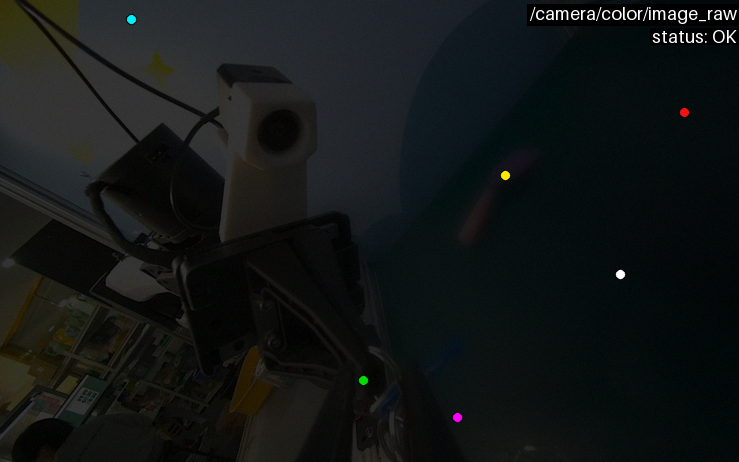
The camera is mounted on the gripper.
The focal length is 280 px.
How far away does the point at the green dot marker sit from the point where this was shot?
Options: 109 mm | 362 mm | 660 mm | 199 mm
109 mm
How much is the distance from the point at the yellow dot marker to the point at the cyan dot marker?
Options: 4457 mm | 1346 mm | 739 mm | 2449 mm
739 mm
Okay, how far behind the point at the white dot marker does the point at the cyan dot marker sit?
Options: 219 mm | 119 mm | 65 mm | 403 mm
219 mm
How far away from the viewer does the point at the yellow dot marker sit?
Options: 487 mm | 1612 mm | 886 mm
487 mm
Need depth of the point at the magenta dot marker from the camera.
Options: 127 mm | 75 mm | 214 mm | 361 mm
361 mm
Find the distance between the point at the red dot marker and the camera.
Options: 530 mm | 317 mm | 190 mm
317 mm
